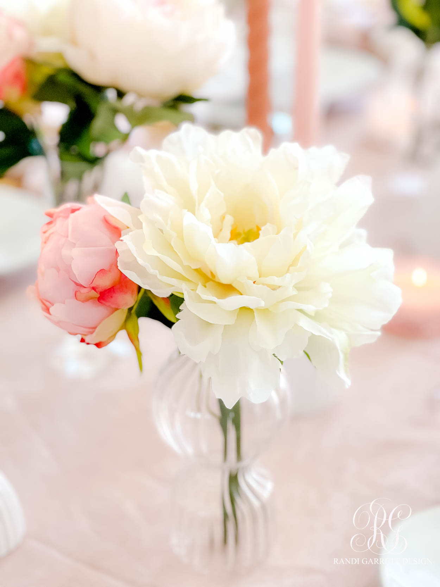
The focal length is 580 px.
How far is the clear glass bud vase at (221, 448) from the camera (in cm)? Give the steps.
Opposite edges: (175, 352), (246, 569)
True size ≈ 15.3 cm
Size in pixels = √((246 - 175)² + (569 - 352)²) = 228 px
Distance = focal length × true size / size in pixels = 580 × 15.3 / 228 = 38.9 cm
